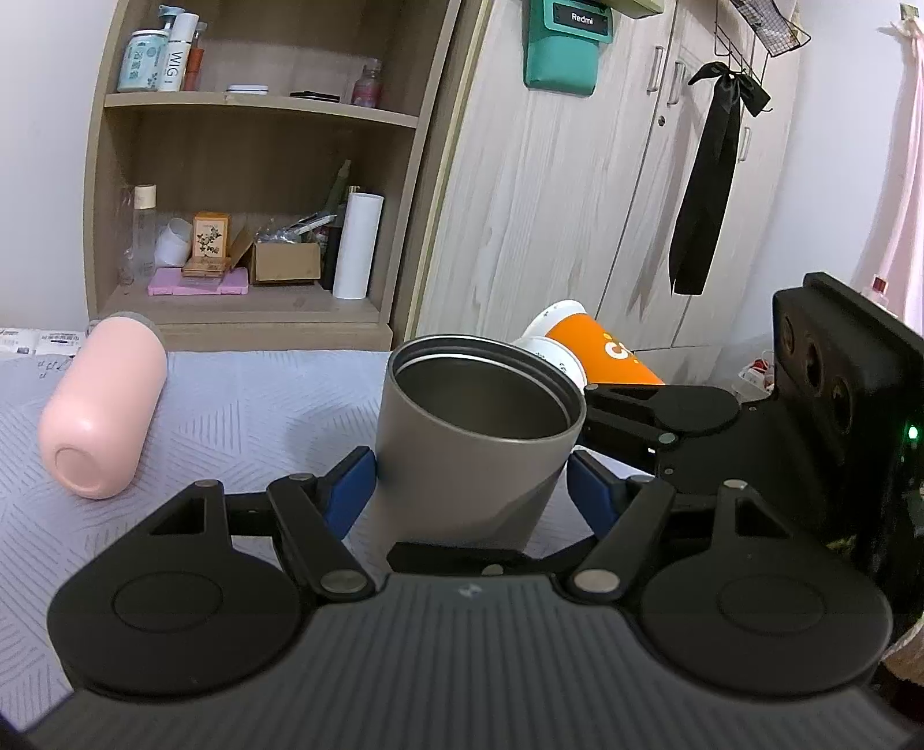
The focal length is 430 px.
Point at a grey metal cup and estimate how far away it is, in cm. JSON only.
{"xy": [468, 444], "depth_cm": 11.8}
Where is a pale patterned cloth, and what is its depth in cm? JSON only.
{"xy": [242, 404], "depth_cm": 26.0}
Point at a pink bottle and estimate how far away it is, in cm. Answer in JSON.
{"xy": [100, 404], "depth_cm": 14.3}
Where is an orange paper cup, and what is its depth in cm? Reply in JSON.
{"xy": [600, 352], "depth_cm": 33.5}
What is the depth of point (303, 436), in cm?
25.1
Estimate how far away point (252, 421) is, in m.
0.25
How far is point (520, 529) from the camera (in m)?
0.14
